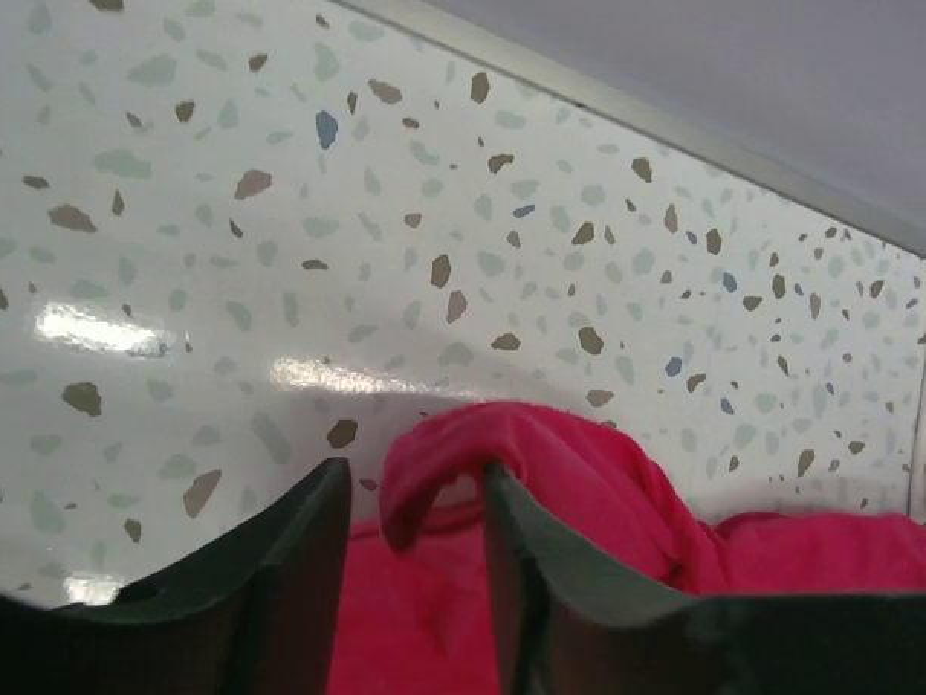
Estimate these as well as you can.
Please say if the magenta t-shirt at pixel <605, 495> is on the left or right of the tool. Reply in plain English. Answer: The magenta t-shirt at pixel <605, 495> is positioned to the gripper's right.
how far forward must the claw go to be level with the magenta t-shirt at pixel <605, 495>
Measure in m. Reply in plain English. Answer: Only counting the approach direction, the magenta t-shirt at pixel <605, 495> is forward of the fingertip plane by 0.093 m.
